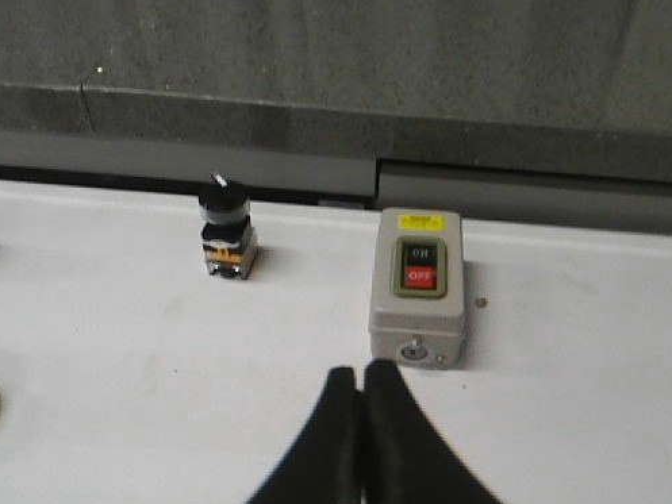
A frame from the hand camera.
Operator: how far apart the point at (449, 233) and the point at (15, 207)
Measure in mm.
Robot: 351mm
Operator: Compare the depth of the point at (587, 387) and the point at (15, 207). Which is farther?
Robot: The point at (15, 207)
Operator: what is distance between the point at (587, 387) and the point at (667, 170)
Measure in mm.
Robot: 172mm
